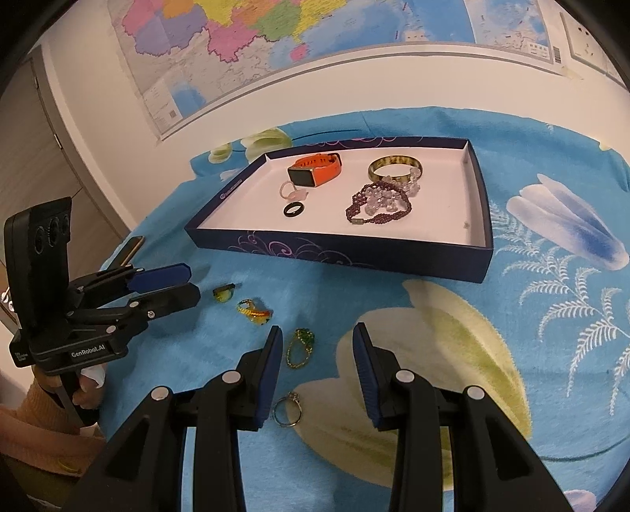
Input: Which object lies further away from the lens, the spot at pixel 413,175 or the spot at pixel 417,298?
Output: The spot at pixel 413,175.
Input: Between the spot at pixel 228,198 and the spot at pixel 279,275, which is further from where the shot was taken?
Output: The spot at pixel 228,198.
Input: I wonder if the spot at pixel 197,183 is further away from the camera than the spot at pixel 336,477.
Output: Yep.
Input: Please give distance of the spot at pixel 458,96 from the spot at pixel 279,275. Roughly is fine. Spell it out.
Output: Three hundred sixty-two millimetres.
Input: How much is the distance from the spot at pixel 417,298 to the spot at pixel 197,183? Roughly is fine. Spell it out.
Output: Five hundred six millimetres.
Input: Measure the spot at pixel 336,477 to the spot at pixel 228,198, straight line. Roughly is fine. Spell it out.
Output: Three hundred twenty-one millimetres.
